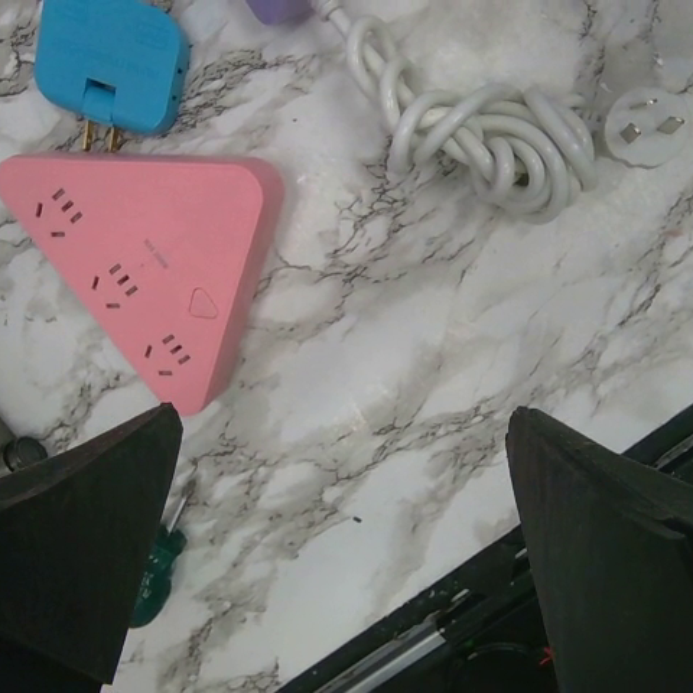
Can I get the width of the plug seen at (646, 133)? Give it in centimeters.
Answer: I'd say 4.2 centimeters.
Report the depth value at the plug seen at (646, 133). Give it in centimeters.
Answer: Its depth is about 27.8 centimeters.
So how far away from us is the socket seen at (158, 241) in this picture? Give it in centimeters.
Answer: That's 26.2 centimeters.
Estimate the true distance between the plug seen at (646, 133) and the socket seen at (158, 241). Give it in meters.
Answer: About 0.243 meters apart.
